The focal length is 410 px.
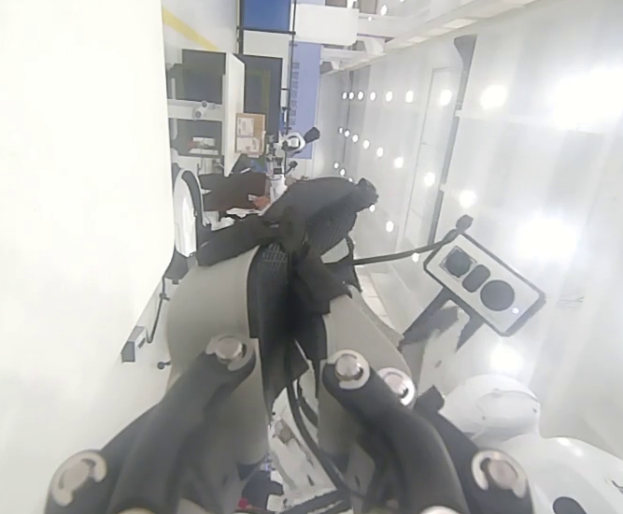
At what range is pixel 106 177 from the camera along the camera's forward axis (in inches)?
18.19

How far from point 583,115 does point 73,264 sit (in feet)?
17.51

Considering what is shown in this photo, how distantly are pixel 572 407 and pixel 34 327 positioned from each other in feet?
18.15

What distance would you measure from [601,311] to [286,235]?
5.21m

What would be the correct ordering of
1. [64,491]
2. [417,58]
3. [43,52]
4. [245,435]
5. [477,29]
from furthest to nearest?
1. [417,58]
2. [477,29]
3. [43,52]
4. [245,435]
5. [64,491]

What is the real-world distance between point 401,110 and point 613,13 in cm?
304.8

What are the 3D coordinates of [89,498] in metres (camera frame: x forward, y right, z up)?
(0.068, -0.037, -0.040)

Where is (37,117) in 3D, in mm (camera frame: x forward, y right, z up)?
(324, -218, 110)

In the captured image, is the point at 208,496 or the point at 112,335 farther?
the point at 112,335

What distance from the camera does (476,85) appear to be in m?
5.97

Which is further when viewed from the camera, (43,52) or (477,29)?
(477,29)

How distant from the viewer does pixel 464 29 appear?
20.372ft

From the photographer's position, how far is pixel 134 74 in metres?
0.54

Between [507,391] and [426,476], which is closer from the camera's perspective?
[426,476]

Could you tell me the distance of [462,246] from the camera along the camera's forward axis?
0.26 meters

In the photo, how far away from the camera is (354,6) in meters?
6.29

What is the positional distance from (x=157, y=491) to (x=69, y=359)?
0.39 meters

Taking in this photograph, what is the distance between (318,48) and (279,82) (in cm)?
355.3

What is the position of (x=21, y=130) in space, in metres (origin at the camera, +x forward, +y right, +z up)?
(0.302, -0.215, 0.093)

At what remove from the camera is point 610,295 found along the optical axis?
4282mm

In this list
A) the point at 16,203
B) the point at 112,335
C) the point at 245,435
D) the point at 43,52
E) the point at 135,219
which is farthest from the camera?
the point at 135,219

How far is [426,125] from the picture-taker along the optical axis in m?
6.75

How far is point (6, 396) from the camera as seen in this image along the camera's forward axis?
29.2cm
